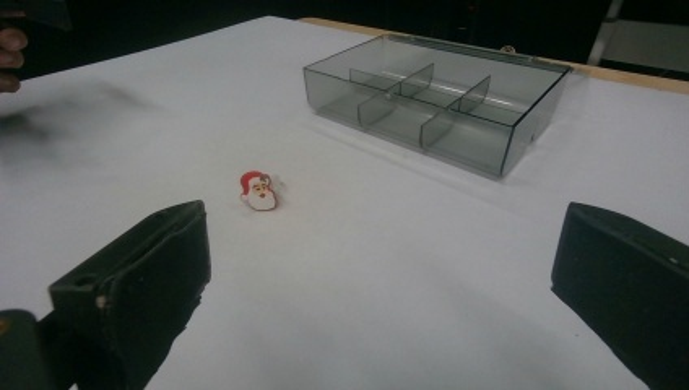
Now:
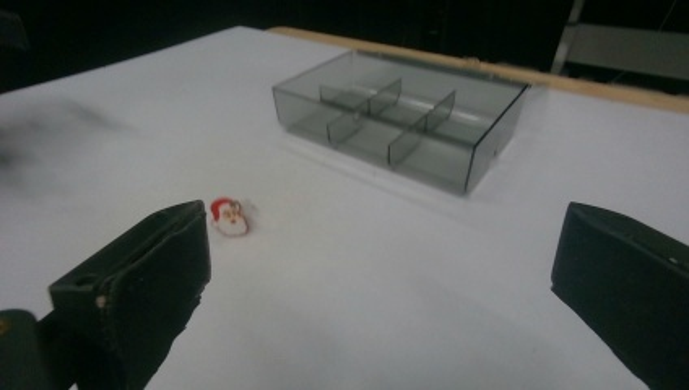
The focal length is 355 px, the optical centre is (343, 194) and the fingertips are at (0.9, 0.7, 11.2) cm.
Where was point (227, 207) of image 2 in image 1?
[257, 180]
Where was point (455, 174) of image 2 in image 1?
[491, 157]
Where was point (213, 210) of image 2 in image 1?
[243, 183]
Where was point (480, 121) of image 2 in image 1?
[515, 106]
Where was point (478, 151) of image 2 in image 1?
[516, 134]
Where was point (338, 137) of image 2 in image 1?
[369, 119]
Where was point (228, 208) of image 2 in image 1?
[258, 182]
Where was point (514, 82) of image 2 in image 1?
[554, 65]
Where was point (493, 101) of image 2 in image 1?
[529, 88]
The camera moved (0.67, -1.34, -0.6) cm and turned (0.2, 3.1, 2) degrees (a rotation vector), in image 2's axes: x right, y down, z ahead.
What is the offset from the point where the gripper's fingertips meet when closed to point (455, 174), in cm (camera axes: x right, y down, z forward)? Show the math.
Match in image 1: (491, 157)
Lens distortion: small
Corrected for the turn = (491, 157) rotated by (-0.2, -3.1, -2) degrees = (468, 154)
Disparity in y = 154 - 174 = -20 px
Pixels from centre = 154 - 194 = -40 px
Depth = (focal length × move down - pixels from centre × move ahead) / disparity = (355 × (-1.34) - (-40) × (-0.6)) / (-20) = (-475.7 - 24) / (-20) = -499.7 / (-20) = 25.0 cm
Right of the camera = (x - centre x) × depth / focal length = (455 - 343) × 25.0 / 355 = 7.9 cm
Down from the camera = (y - centre y) × depth / focal length = (174 - 194) × 25.0 / 355 = -1.4 cm
From the fingertips = (right, down, depth) - fingertips = (7.9, -1.4, 25.0) - (0.9, 0.7, 11.2) = (7.0, -2.1, 13.8) cm
Between the fingers? no
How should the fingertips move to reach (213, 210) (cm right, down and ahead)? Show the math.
Match in image 1: (243, 183)
Lens distortion: small
Corrected for the turn = (243, 183) rotated by (-0.2, -3.1, -2) degrees = (222, 188)
Disparity in y = 188 - 210 = -22 px
Pixels from centre = 188 - 194 = -6 px
Depth = (focal length × move down - pixels from centre × move ahead) / disparity = (355 × (-1.34) - (-6) × (-0.6)) / (-22) = (-475.7 - 3.6) / (-22) = -479.3 / (-22) = 21.8 cm
Right of the camera = (x - centre x) × depth / focal length = (213 - 343) × 21.8 / 355 = -8.0 cm
Down from the camera = (y - centre y) × depth / focal length = (210 - 194) × 21.8 / 355 = 1.0 cm
From the fingertips = (right, down, depth) - fingertips = (-8.0, 1.0, 21.8) - (0.9, 0.7, 11.2) = (-8.9, 0.3, 10.6) cm
Between the fingers? no
